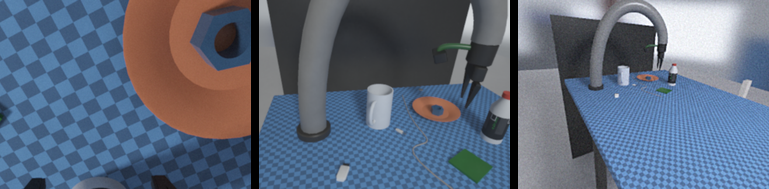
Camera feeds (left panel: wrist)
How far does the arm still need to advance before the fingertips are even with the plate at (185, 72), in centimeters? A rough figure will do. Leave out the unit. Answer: 11
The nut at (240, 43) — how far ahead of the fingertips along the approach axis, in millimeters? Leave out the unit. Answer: 99
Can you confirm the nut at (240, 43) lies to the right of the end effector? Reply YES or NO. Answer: YES.
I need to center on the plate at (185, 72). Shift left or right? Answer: right
